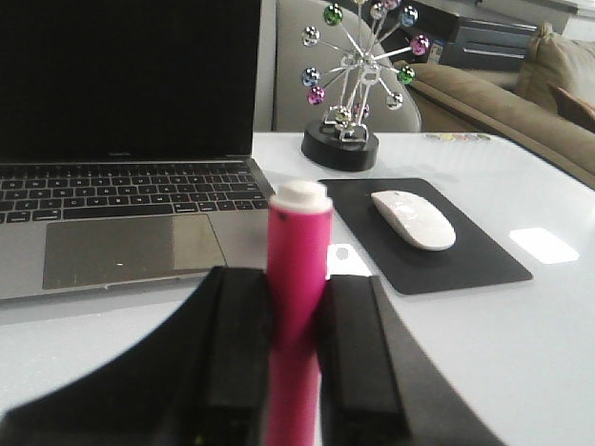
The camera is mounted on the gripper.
From this vantage point, how far off is the surface at (x=138, y=68) in meters?
Answer:
0.488 m
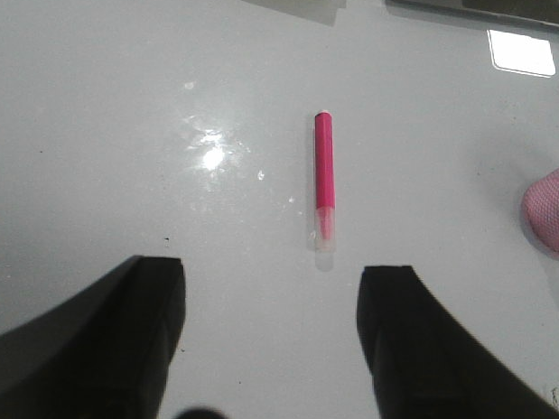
From this vantage point, how far off is the surface at (x=539, y=113) in meters?
Answer:
0.449 m
